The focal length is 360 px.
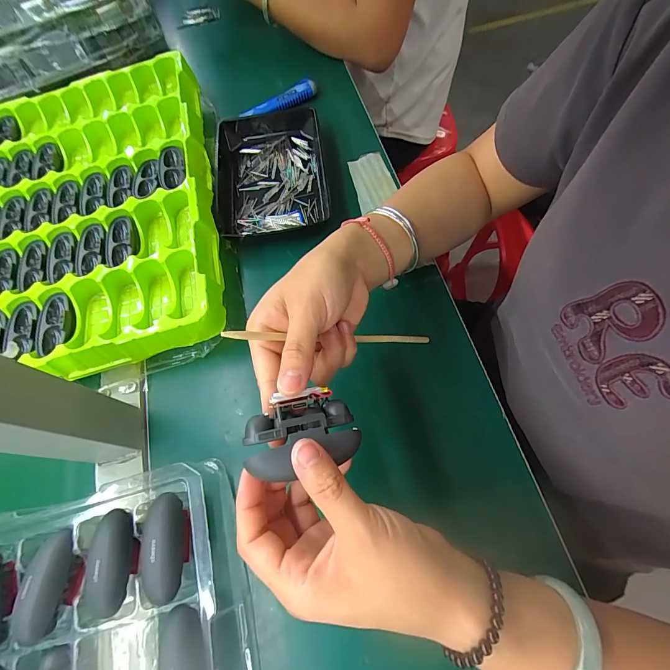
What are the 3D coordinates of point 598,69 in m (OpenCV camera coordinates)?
(0.161, -0.162, 0.220)

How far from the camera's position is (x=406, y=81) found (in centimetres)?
58.9

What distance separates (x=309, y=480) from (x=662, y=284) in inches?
8.14

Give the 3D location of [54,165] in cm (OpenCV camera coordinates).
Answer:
(-33.0, -20.0, 42.3)

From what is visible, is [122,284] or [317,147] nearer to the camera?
[122,284]

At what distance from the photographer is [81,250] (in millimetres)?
359

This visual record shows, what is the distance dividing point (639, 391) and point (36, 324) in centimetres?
45.4

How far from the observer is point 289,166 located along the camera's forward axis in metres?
0.43

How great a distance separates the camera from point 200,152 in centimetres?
39.9

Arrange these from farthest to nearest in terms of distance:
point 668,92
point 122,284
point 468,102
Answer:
point 468,102
point 122,284
point 668,92

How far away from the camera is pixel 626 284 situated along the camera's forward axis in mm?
199

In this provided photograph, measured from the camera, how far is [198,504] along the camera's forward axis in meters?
0.26

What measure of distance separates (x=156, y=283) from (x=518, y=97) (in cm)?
35.6

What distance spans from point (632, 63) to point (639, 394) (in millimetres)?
182

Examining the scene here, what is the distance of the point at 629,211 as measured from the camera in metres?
0.20

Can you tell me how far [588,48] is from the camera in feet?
0.74

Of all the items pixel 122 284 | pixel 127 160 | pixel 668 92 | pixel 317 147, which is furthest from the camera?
pixel 317 147

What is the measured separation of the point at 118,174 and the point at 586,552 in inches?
24.66

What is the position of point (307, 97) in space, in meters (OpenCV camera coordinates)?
(-0.036, -0.313, 0.474)

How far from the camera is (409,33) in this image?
50.9 cm

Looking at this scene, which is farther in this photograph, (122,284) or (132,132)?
(132,132)

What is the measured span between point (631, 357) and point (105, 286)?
0.41m

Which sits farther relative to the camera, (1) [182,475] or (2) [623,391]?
(1) [182,475]
